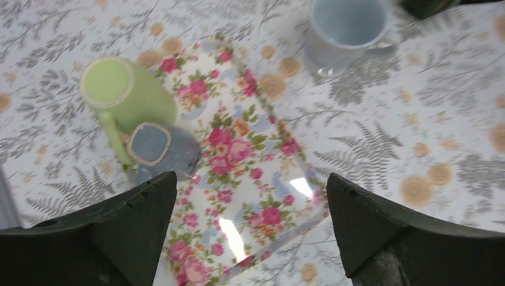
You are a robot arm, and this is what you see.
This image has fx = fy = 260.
(1) Should the operator aim the camera further left or right to frame the mug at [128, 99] in the middle?
A. left
B. right
Solution: A
(2) If you covered the left half of this photo with your hand, would most of the mug still be visible?
A. yes
B. no
Solution: B
